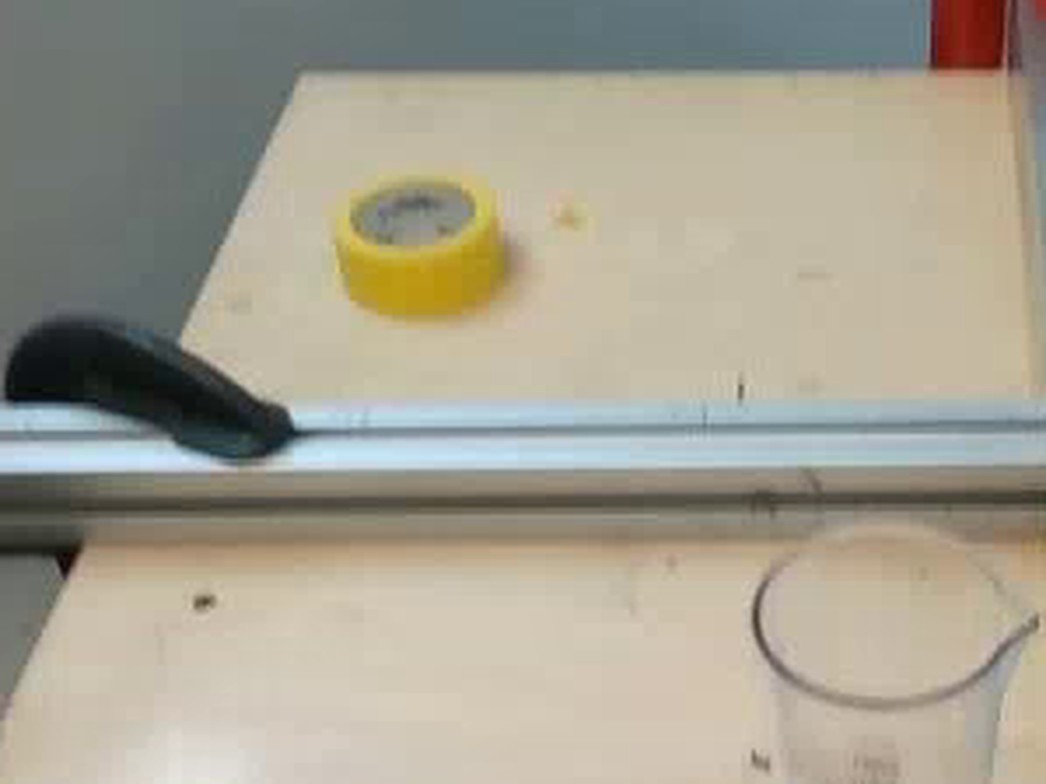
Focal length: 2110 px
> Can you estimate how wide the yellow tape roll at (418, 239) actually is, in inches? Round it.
About 2 in.
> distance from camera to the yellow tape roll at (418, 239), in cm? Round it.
About 71 cm.
